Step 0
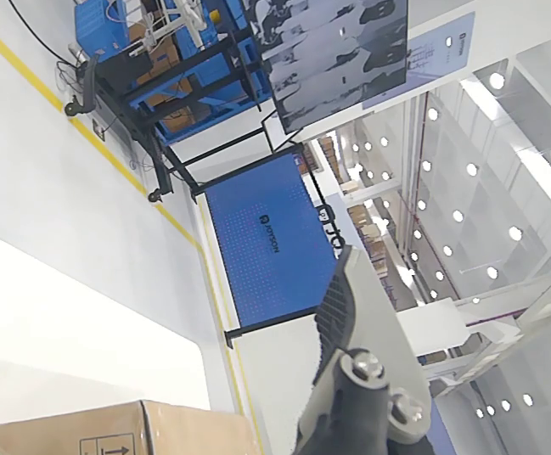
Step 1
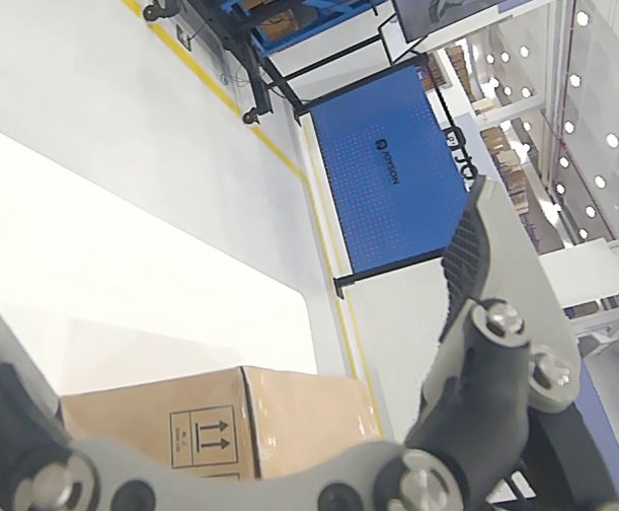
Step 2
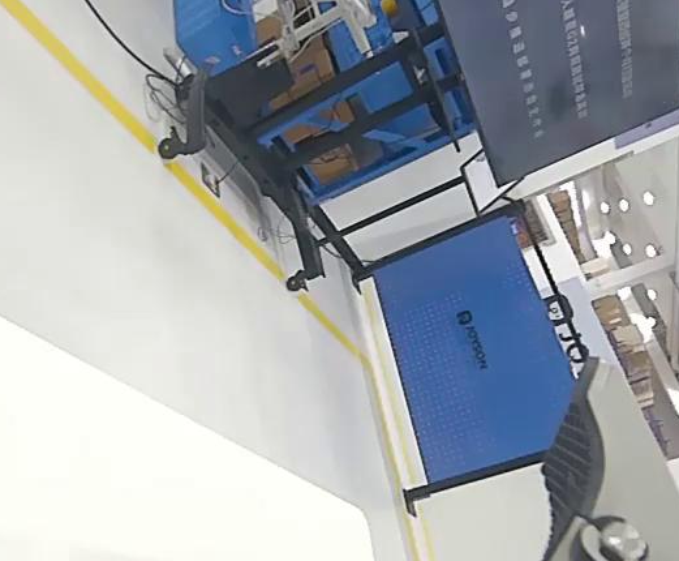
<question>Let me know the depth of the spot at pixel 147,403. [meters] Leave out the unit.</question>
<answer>0.52</answer>
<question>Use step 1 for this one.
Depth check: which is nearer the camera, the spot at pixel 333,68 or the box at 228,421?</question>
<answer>box at 228,421</answer>
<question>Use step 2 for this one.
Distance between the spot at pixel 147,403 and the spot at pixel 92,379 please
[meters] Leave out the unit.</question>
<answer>0.07</answer>
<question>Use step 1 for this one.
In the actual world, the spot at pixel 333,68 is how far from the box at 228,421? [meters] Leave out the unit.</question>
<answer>3.62</answer>
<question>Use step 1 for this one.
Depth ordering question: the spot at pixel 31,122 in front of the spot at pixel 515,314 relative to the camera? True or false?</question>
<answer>False.</answer>
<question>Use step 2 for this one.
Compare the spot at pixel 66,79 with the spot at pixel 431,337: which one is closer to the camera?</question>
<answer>spot at pixel 66,79</answer>
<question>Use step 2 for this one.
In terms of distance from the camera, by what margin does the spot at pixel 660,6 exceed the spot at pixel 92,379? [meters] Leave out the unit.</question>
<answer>1.87</answer>
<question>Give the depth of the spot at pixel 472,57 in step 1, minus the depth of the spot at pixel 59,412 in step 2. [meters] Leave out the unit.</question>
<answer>5.17</answer>
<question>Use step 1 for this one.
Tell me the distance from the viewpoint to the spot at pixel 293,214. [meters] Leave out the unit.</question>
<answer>3.14</answer>
